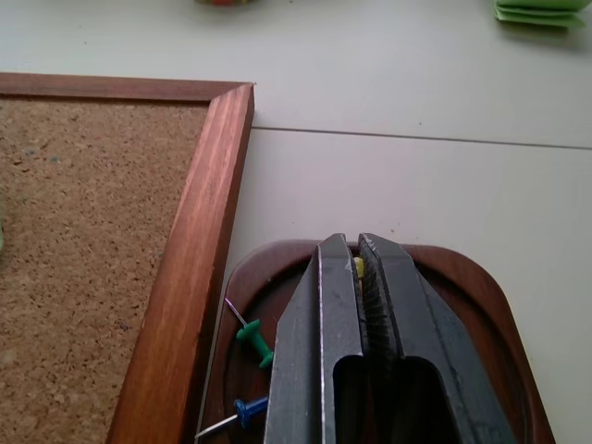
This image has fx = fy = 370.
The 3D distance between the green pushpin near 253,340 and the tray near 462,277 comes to 2.8 inches.
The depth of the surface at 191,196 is 5.4 inches.
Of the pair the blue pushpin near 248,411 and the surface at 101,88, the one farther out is the surface at 101,88.
